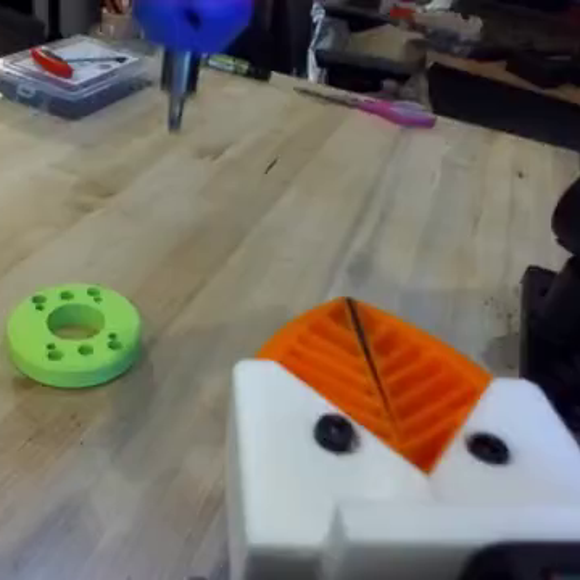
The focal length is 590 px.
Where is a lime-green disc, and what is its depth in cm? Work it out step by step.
Position in the image: (74, 324)
Edge pixels: (7, 335), (139, 335)
Span in the image = 139 - 7 = 132 px
Actual span ≈ 8.4 cm
Distance = focal length · actual span / span in the image = 590 · 8.4 / 132 = 37.5 cm
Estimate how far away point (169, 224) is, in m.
0.546
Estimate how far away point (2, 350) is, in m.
0.392
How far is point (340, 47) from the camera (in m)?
1.585
